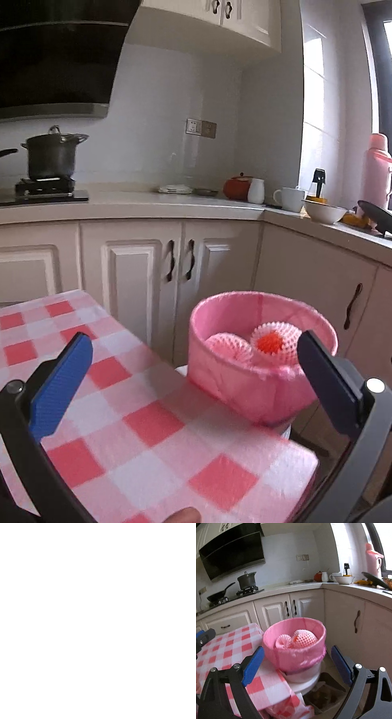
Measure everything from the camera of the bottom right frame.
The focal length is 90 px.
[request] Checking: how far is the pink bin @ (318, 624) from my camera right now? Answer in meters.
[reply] 0.372 meters
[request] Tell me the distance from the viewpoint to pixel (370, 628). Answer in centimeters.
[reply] 31.1 centimeters
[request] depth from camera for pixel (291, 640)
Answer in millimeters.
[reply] 365 millimeters
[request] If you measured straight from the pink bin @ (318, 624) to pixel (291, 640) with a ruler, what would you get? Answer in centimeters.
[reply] 12.8 centimeters
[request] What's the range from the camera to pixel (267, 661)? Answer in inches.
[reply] 12.1 inches
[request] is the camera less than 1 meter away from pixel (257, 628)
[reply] yes
